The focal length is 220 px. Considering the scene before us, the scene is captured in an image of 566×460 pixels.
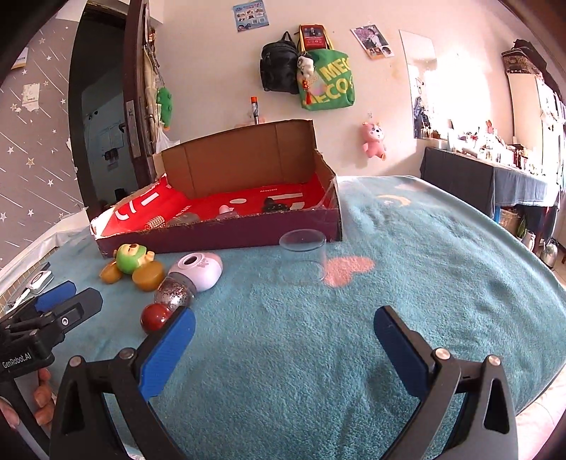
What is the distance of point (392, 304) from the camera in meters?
0.137

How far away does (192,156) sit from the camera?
0.426 metres

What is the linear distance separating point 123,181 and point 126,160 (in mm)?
428

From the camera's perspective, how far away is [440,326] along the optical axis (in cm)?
10.9

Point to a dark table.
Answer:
[485,184]

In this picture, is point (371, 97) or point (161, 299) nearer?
point (161, 299)

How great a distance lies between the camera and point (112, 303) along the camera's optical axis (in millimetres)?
167

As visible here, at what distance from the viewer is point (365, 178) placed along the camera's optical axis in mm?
473

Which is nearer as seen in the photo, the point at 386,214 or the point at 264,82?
the point at 386,214

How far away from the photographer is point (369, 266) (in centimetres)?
17.9

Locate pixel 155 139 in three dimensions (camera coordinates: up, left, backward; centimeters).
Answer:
(50.5, 60.7, -81.1)

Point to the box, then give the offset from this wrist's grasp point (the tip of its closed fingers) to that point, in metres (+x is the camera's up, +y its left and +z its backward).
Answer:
(226, 234), offset (0.049, 0.061, -0.094)

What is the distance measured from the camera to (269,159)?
0.424 m

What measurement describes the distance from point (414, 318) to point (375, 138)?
4.217ft

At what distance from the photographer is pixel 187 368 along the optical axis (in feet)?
0.360

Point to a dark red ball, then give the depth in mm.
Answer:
(156, 317), 127 mm

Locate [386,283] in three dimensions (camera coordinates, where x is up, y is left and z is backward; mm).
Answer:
(-30, -82, -157)

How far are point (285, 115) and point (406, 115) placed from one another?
815mm

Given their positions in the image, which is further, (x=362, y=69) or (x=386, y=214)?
(x=362, y=69)

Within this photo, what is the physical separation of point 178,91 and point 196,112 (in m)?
0.231

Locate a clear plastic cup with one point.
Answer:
(303, 261)
